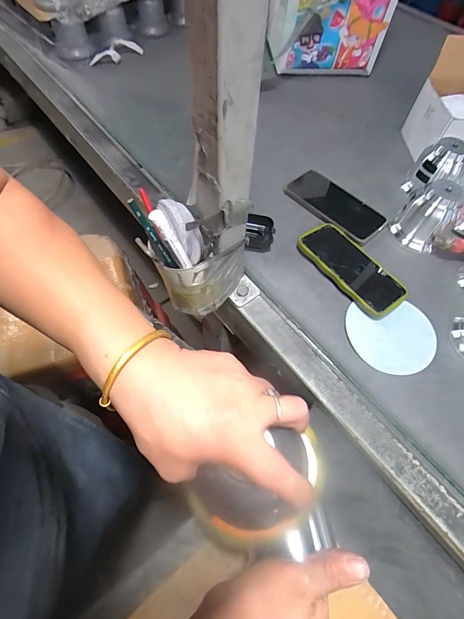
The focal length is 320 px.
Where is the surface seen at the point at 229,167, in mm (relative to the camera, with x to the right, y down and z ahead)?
(-2, -127, 287)

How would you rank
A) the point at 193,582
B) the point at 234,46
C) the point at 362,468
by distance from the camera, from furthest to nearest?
the point at 362,468 → the point at 193,582 → the point at 234,46

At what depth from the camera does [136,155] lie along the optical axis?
58.7 cm

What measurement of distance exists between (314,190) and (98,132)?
0.434 meters

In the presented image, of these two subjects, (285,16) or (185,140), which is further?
(285,16)

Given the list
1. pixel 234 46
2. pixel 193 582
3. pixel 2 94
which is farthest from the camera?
pixel 2 94

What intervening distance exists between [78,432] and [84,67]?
84.4 centimetres

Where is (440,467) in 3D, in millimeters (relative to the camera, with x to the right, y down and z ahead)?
(226, 172, 347)

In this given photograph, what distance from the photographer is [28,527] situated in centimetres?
22.4

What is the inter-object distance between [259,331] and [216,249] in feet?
0.390

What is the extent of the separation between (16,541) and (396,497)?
0.350 m

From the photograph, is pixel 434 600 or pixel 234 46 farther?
pixel 434 600

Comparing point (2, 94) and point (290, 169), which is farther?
point (2, 94)

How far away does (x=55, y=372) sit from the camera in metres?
0.594

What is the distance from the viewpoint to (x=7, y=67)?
85.0cm

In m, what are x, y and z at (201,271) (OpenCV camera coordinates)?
(-0.036, -0.044, 0.375)

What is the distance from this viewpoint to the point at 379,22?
0.657 metres

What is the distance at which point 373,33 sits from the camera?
26.27 inches

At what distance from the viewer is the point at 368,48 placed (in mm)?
684

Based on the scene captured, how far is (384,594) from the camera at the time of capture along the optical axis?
0.986 ft

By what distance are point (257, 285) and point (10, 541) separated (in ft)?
1.152

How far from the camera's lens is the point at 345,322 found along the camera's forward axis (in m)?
0.424

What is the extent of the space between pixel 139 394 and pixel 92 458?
31.8 centimetres
